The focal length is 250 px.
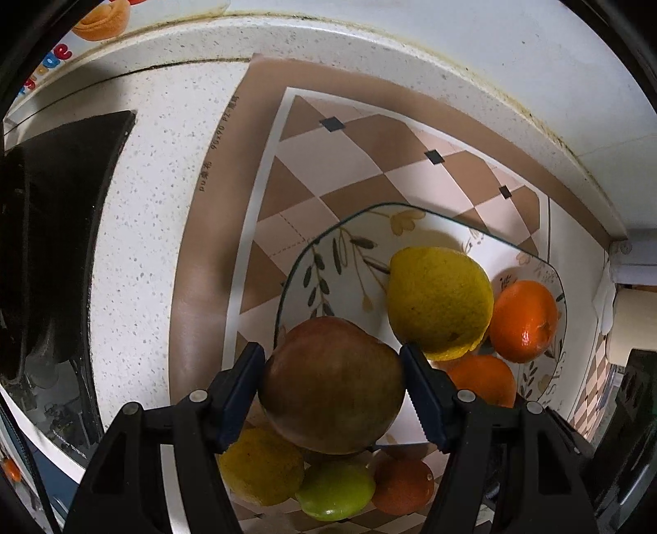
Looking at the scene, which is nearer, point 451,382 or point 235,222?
point 451,382

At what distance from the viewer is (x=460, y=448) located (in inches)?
1.88

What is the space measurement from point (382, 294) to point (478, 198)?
0.402ft

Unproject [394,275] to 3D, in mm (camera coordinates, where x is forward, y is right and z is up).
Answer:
(131, 34, 2)

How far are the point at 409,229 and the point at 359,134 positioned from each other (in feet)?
0.27

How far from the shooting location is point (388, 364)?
9.3 centimetres

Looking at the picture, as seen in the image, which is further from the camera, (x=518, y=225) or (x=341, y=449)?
(x=518, y=225)

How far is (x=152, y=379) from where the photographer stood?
0.15 meters

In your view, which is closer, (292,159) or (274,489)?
(274,489)

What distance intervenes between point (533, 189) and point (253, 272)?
0.939 ft

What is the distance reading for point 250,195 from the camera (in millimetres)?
155

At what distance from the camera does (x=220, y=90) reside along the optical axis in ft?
0.48

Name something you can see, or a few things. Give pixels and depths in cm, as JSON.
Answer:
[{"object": "brown-red apple", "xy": [333, 384], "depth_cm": 8.3}, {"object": "mat", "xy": [370, 160], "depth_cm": 16.6}]

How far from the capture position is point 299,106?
0.513 ft

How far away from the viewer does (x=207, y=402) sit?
0.07m

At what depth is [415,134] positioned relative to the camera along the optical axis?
6.71 inches

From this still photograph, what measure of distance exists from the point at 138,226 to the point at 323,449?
185 mm

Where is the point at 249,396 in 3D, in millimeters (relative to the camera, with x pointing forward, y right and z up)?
(88, -32, -46)
